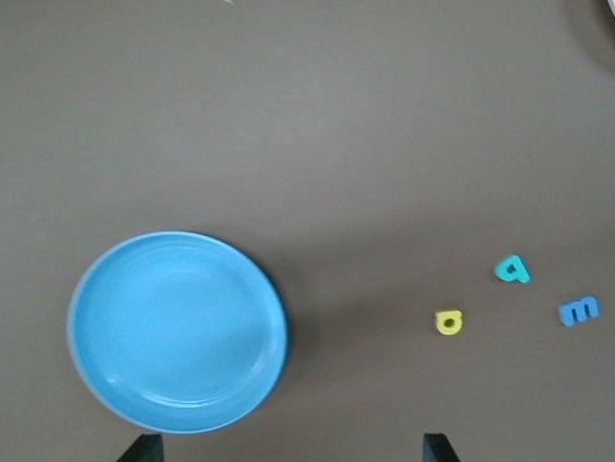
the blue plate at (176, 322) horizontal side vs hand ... left
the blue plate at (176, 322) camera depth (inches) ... 16.6
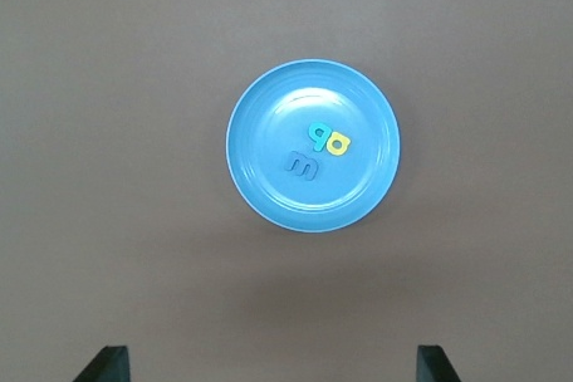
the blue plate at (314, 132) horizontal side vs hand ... right
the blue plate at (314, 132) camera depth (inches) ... 22.3
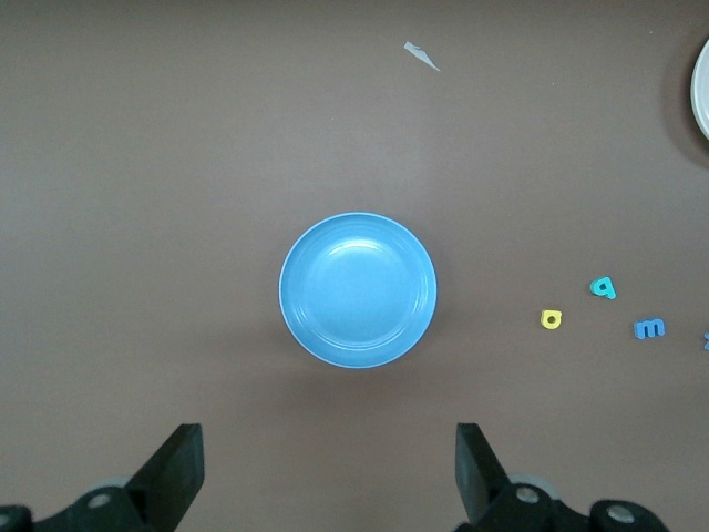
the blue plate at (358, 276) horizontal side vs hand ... right
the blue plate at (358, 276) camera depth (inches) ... 21.9
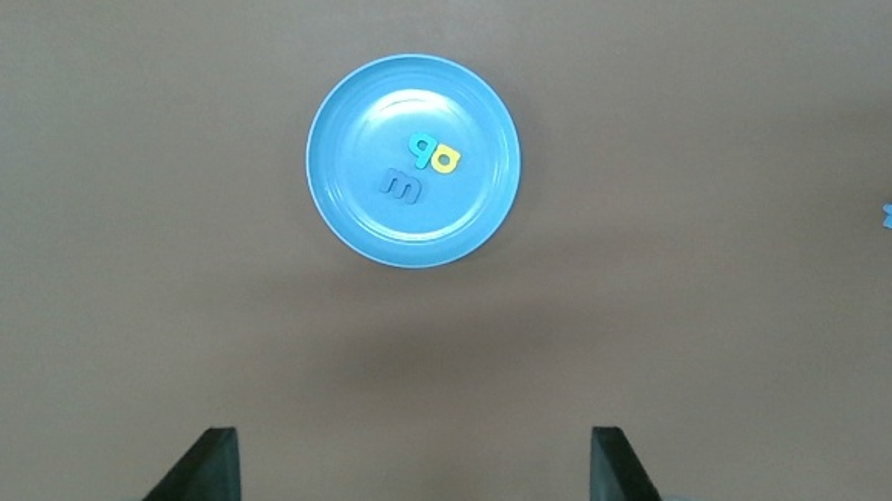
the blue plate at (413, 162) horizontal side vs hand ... left
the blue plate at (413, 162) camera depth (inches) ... 22.4
